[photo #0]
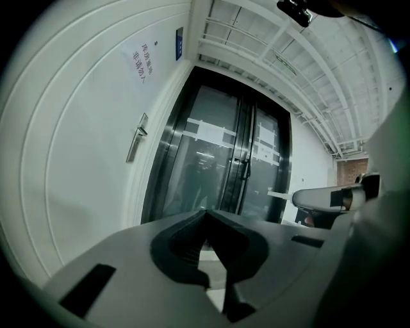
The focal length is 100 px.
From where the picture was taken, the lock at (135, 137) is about 51 cm away.
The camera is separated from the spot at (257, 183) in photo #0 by 117 cm.
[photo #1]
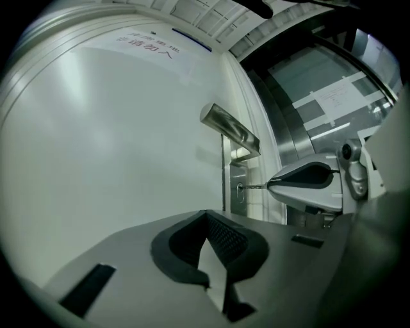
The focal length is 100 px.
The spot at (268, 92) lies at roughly 54 cm from the camera.
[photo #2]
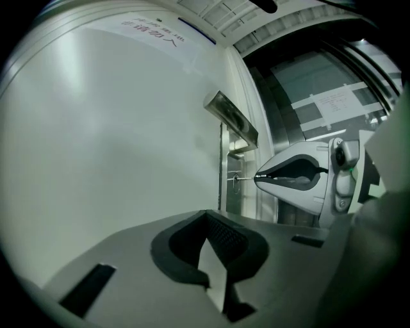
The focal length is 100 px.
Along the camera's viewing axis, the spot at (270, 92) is 53 cm out.
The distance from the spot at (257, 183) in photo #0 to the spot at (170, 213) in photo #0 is 112 cm.
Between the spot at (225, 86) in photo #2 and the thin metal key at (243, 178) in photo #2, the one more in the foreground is the thin metal key at (243, 178) in photo #2.
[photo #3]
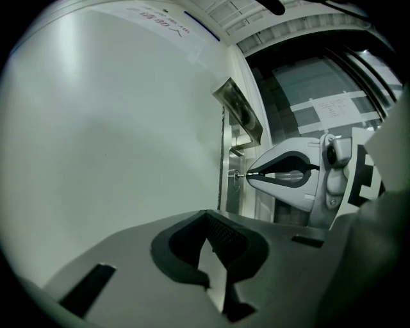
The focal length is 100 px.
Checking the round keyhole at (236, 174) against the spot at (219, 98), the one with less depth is the spot at (219, 98).
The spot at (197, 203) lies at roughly 12 cm from the camera.
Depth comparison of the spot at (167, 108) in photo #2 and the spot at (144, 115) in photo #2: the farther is the spot at (167, 108) in photo #2.
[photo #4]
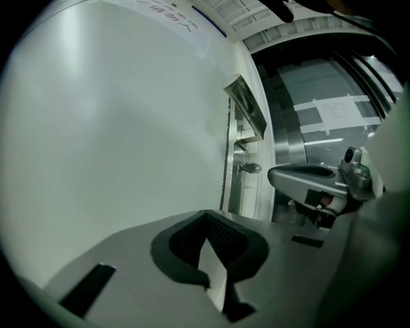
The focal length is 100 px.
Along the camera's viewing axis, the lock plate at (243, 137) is 18 cm out.
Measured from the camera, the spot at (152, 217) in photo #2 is 9 cm away.
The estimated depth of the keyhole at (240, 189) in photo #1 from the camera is 18 cm.
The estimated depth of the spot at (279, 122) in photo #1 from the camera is 45 cm.
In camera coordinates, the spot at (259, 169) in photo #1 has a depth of 21 cm.
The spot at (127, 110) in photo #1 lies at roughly 10 cm from the camera.
